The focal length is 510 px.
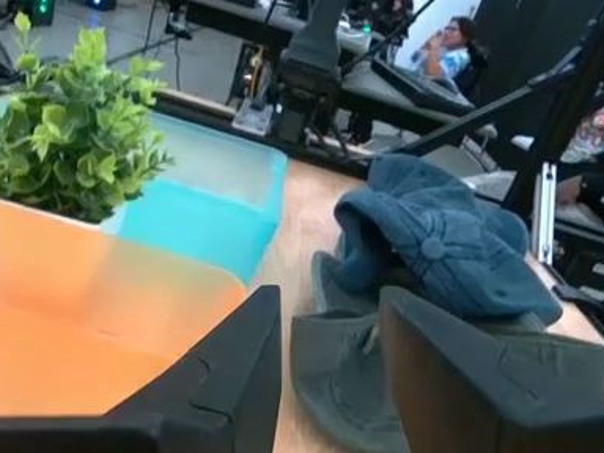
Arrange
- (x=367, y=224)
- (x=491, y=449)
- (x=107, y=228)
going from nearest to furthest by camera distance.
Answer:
(x=491, y=449), (x=107, y=228), (x=367, y=224)

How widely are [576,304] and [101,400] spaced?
53.0 centimetres

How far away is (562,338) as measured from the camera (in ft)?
1.12

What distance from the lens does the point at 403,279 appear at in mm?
401

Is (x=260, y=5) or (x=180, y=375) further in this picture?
(x=260, y=5)

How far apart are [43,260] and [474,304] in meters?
0.28

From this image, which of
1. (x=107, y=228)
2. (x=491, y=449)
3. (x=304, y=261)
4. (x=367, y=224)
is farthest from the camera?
(x=304, y=261)

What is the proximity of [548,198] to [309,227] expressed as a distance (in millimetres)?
392

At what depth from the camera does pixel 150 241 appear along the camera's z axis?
1.183 feet

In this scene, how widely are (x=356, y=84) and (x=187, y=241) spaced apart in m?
0.92

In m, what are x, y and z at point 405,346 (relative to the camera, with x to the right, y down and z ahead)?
(0.018, 0.021, 0.091)

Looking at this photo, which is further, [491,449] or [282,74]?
[282,74]

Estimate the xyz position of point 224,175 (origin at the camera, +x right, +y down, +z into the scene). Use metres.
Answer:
(-0.087, -0.057, 0.561)

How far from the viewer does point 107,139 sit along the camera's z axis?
0.913ft

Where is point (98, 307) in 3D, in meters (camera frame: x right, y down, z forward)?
(-0.122, 0.049, 0.301)

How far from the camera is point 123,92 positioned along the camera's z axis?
28.9 cm

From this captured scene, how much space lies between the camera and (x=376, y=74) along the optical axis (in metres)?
1.41

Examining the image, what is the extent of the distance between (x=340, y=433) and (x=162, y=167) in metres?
0.19

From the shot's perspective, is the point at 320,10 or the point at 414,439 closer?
the point at 414,439

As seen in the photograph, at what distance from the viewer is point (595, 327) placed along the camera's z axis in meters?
0.56

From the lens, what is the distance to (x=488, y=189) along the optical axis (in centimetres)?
86.6

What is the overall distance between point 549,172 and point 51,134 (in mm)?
700

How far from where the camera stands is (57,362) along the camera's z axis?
0.28m
